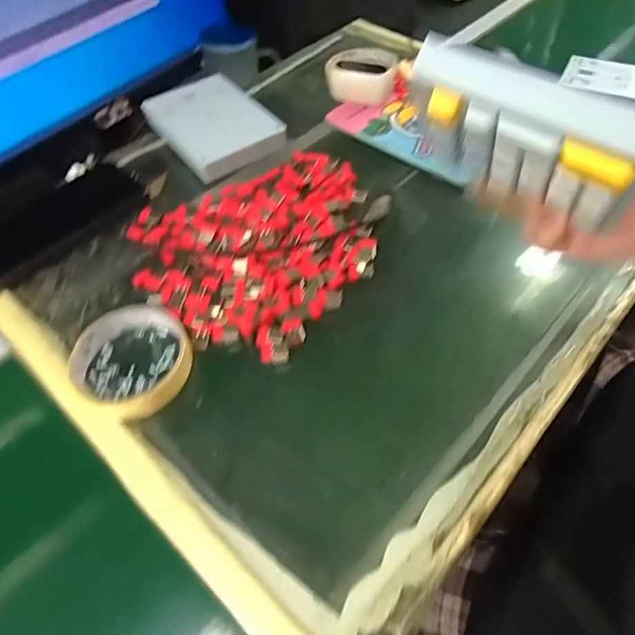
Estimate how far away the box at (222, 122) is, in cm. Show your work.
Edge pixels: (140, 107), (286, 140)
True span ~ 15.7 cm
Span in the image = sqrt((286 - 140)**2 + (140 - 107)**2) = 150 px
Focal length ~ 480 px
Depth = focal length * true span / span in the image = 480 * 15.7 / 150 = 50.2 cm
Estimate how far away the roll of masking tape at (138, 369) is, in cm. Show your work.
Edge pixels: (168, 313), (95, 403)
True span ~ 8.6 cm
Span in the image = sqrt((168 - 95)**2 + (403 - 313)**2) = 116 px
Depth = focal length * true span / span in the image = 480 * 8.6 / 116 = 35.6 cm
